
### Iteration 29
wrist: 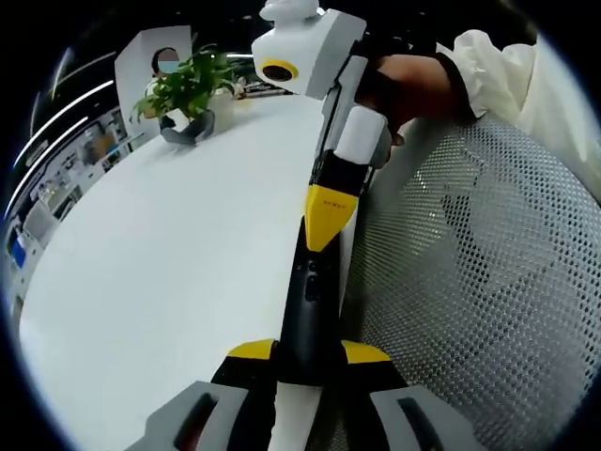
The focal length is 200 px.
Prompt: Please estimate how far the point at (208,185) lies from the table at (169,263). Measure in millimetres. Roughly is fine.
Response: 150


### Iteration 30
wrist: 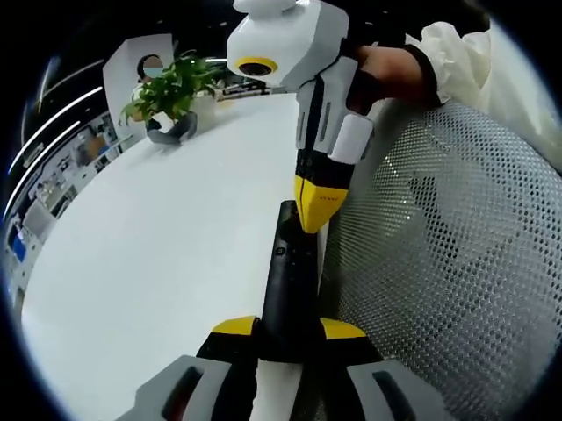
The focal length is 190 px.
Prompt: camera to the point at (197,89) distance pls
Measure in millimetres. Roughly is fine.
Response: 426

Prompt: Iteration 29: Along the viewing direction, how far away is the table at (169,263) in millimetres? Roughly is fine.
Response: 171

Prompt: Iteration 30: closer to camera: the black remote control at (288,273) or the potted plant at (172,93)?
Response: black remote control

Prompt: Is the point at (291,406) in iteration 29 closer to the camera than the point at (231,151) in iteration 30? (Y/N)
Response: Y

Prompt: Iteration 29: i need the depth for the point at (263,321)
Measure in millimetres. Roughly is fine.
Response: 135

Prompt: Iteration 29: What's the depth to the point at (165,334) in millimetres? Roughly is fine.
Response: 121

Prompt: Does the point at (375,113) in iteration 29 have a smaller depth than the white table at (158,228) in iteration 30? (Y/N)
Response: Y

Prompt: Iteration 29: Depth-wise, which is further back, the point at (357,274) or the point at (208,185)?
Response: point at (208,185)

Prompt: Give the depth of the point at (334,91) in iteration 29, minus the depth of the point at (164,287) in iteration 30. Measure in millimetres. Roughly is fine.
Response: -23

